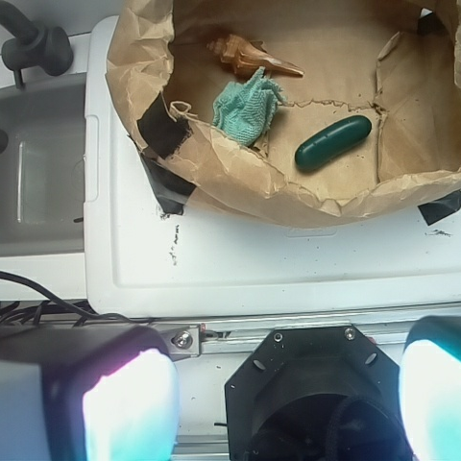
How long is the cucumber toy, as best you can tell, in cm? 7.3 cm
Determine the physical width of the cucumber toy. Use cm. 2.6 cm
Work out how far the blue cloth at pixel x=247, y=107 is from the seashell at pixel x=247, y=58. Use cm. 4.5 cm
